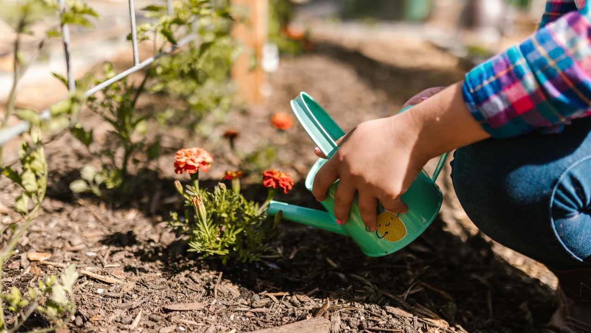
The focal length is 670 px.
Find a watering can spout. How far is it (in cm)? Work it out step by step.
Position in the image: (306, 216)
Edge pixels: (269, 204), (348, 234)
Size in the image = sqrt((348 - 269)**2 + (234 - 204)**2) = 85 px
True size ~ 7.7 cm
Depth = focal length * true size / size in the image = 670 * 7.7 / 85 = 60.7 cm
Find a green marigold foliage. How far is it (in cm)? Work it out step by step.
Position in the image: (223, 225)
Edge pixels: (171, 212), (268, 238)
Size in the image = sqrt((268 - 171)**2 + (238 - 212)**2) = 100 px
True size ~ 9.2 cm
Depth = focal length * true size / size in the image = 670 * 9.2 / 100 = 61.6 cm
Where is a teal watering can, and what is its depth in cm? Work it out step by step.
Position in the image: (354, 227)
Edge pixels: (292, 107), (416, 237)
Size in the image = sqrt((416 - 292)**2 + (237 - 107)**2) = 180 px
True size ~ 15.3 cm
Depth = focal length * true size / size in the image = 670 * 15.3 / 180 = 57.0 cm
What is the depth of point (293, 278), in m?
0.638
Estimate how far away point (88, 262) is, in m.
0.614
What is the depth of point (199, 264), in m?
0.627
